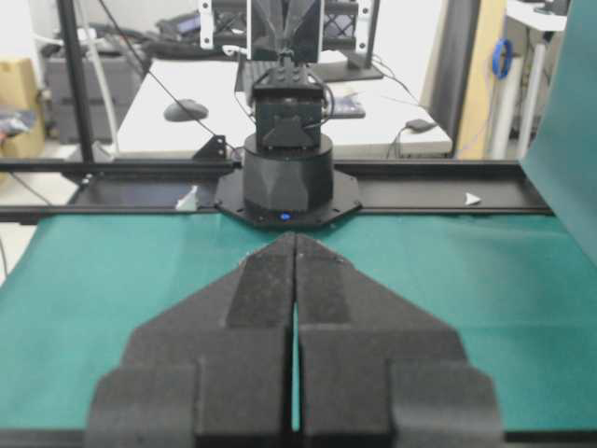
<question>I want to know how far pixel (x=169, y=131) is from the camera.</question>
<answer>113.2 centimeters</answer>
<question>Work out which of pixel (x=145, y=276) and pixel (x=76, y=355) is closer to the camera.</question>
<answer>pixel (x=76, y=355)</answer>
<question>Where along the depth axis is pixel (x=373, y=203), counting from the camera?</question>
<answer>86.1 centimeters</answer>
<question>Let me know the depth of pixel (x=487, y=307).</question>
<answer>64.6 centimeters</answer>
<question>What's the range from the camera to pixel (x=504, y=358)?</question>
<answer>57.6 centimeters</answer>
